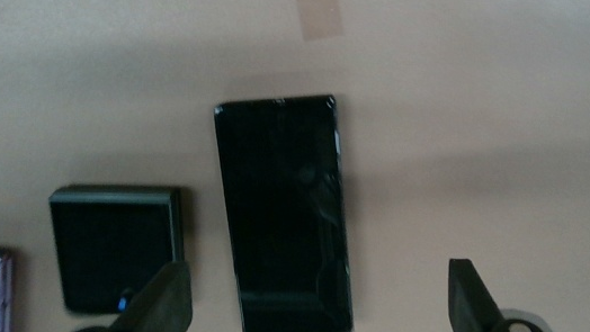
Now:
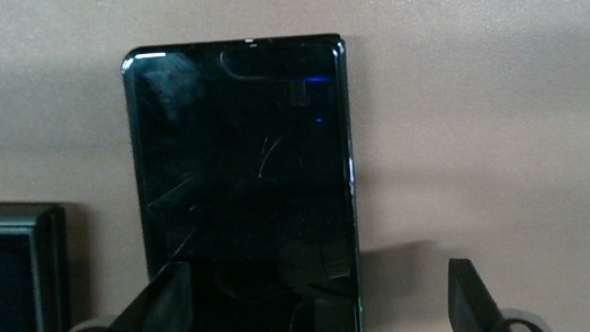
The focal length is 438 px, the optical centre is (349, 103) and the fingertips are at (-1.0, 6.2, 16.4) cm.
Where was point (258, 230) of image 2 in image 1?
[288, 203]
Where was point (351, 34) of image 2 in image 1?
[340, 93]
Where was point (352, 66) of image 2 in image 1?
[341, 112]
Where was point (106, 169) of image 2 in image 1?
[202, 167]
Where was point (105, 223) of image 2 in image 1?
[203, 199]
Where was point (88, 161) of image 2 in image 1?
[193, 163]
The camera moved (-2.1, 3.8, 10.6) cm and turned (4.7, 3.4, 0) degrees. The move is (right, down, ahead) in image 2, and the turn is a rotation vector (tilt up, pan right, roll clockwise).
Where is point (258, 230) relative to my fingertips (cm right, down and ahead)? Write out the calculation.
In image 1: (288, 203)
Lens distortion: small
Corrected for the turn = (288, 203) rotated by (-4.7, -3.4, 0) degrees = (260, 243)
Disparity in y = 243 - 230 = 13 px
Pixels from centre = 243 - 103 = 140 px
Depth = (focal length * move down - pixels from centre * move ahead) / disparity = (438 * 3.8 - 140 * 10.6) / 13 = (1664.4 - 1484) / 13 = 180.4 / 13 = 13.9 cm
Right of the camera = (x - centre x) * depth / focal length = (258 - 349) * 13.9 / 438 = -2.9 cm
Down from the camera = (y - centre y) * depth / focal length = (230 - 103) * 13.9 / 438 = 4.0 cm
From the fingertips = (right, down, depth) - fingertips = (-2.9, 4.0, 13.9) - (-1.0, 6.2, 16.4) = (-1.9, -2.2, -2.5) cm
Between the fingers? no
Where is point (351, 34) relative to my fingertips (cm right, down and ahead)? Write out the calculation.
In image 1: (340, 93)
Lens distortion: small
Corrected for the turn = (340, 93) rotated by (-4.7, -3.4, 0) degrees = (314, 129)
Disparity in y = 129 - 34 = 95 px
Pixels from centre = 129 - 103 = 26 px
Depth = (focal length * move down - pixels from centre * move ahead) / disparity = (438 * 3.8 - 26 * 10.6) / 95 = (1664.4 - 275.6) / 95 = 1388.8 / 95 = 14.6 cm
Right of the camera = (x - centre x) * depth / focal length = (351 - 349) * 14.6 / 438 = 0.1 cm
Down from the camera = (y - centre y) * depth / focal length = (34 - 103) * 14.6 / 438 = -2.3 cm
From the fingertips = (right, down, depth) - fingertips = (0.1, -2.3, 14.6) - (-1.0, 6.2, 16.4) = (1.1, -8.5, -1.8) cm
Between the fingers? no
